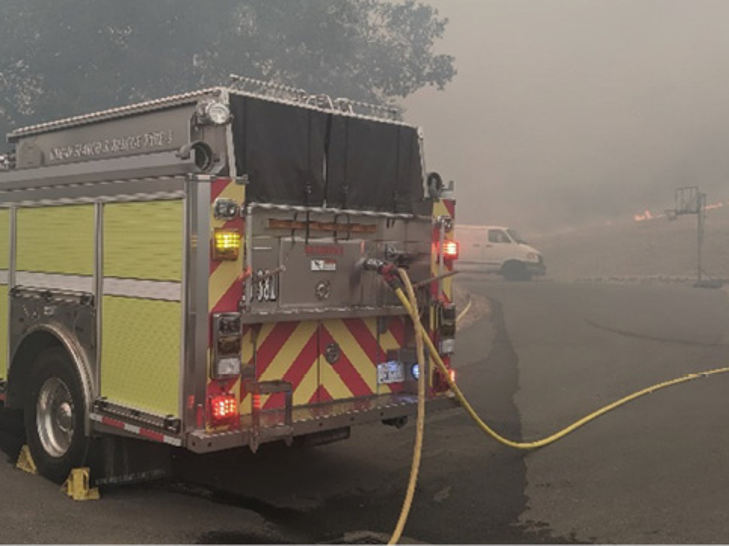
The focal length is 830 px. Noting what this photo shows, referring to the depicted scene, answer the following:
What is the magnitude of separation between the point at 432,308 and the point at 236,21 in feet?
52.7

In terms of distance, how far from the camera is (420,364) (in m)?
5.99

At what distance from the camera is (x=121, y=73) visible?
19909 mm

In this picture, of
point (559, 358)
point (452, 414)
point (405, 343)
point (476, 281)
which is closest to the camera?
point (405, 343)

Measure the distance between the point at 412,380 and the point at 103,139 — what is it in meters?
3.17

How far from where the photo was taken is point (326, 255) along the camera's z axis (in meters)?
6.13

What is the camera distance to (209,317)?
5.28m

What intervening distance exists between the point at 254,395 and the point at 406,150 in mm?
2594

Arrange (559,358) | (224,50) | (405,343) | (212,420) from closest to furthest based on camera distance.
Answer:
1. (212,420)
2. (405,343)
3. (559,358)
4. (224,50)

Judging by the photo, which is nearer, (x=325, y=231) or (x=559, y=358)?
(x=325, y=231)

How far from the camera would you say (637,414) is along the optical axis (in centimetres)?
912

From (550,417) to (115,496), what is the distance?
5.09 m

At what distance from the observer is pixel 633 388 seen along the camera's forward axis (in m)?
10.7

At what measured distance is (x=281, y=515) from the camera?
5987 millimetres

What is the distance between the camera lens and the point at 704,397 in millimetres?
9805

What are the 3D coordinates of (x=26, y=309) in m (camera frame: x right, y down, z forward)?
(-2.81, 0.31, 6.73)

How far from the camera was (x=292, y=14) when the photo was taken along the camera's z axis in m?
21.1

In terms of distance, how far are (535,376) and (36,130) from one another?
780cm

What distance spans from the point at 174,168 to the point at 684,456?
505 cm

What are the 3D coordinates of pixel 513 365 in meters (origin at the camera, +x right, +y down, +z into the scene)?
(2.33, 1.45, 13.08)

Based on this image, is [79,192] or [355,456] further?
[355,456]

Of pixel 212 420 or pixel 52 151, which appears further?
pixel 52 151

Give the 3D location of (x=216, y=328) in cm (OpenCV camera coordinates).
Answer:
(-96, 36, 529)
